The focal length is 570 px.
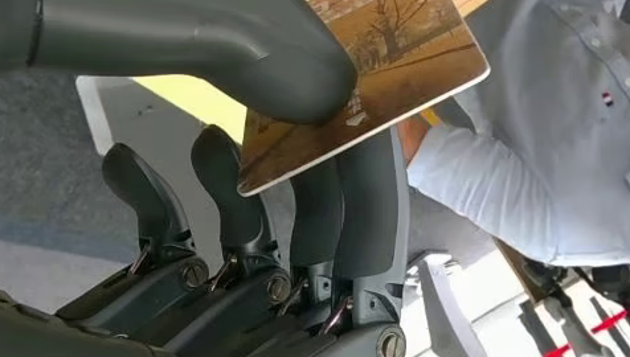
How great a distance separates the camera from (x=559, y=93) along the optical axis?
0.713 meters

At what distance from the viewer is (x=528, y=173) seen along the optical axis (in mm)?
679

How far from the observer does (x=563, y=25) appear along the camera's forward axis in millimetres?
759

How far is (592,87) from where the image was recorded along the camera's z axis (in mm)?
696

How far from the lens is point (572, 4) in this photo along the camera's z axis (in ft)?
2.535

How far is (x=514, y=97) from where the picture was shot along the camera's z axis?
0.751 metres

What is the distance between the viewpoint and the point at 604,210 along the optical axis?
2.108 ft

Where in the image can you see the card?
(364, 69)
